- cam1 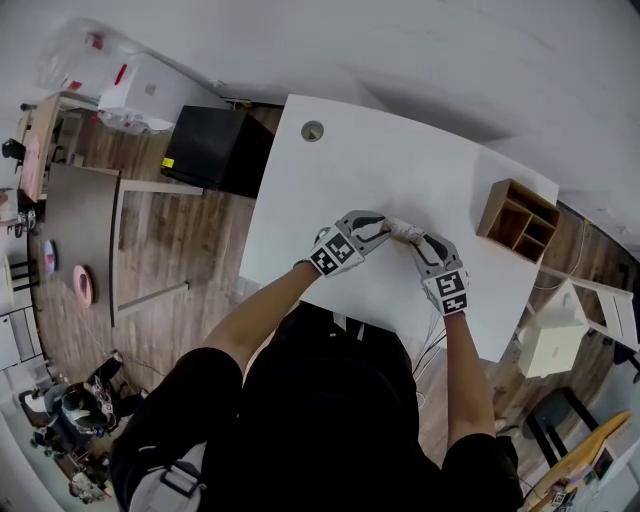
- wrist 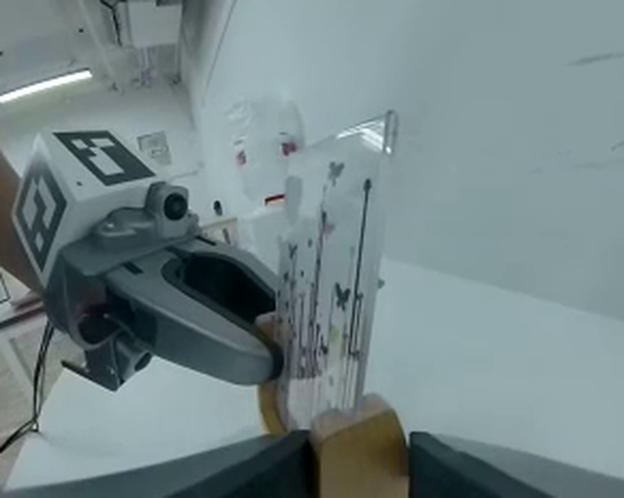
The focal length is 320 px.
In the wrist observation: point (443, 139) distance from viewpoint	66.6cm.
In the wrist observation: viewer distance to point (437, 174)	71.3cm.
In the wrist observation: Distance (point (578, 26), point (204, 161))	518.3cm.
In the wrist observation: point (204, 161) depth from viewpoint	497.3cm.
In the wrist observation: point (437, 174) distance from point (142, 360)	69.8cm.
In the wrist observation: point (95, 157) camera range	18.8cm.
